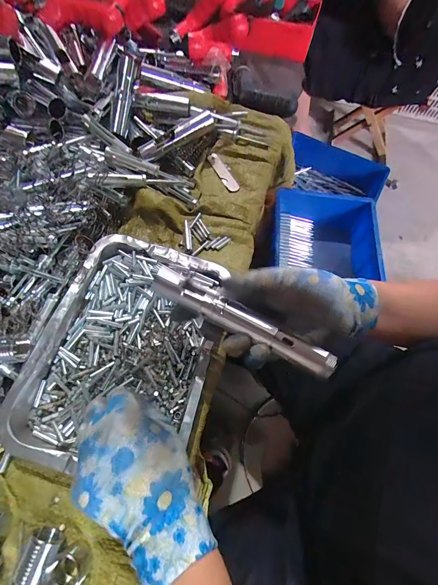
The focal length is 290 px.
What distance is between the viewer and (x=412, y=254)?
3.914 feet

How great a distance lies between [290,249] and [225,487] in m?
0.704

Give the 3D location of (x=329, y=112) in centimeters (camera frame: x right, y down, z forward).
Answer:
(57.7, -93.6, 150.6)

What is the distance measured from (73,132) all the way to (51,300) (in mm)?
266

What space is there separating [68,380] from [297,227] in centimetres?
81.9

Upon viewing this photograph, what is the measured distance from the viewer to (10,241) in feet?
1.129

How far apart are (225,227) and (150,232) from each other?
0.354ft

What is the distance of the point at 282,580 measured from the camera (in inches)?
14.49

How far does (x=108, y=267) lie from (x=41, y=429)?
0.189 metres

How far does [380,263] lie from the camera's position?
0.793m

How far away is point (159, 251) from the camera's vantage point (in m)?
0.373

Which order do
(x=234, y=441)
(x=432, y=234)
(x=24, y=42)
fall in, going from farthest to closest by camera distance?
(x=432, y=234) → (x=234, y=441) → (x=24, y=42)

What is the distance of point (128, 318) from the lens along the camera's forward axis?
343 mm

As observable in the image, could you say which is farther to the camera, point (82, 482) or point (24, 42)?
point (24, 42)

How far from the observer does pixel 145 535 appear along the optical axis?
0.199 metres

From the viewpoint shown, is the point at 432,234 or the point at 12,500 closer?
the point at 12,500

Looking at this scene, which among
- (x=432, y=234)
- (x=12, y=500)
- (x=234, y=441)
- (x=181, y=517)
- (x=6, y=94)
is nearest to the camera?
(x=181, y=517)

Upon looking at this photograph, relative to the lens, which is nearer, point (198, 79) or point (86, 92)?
point (86, 92)

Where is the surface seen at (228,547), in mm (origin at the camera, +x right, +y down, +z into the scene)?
(13, 344, 390)

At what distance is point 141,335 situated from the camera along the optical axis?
13.32 inches

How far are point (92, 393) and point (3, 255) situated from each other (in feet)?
0.638

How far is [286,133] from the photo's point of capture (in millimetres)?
511

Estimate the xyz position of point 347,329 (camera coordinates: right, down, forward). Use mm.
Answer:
(120, 35, 270)
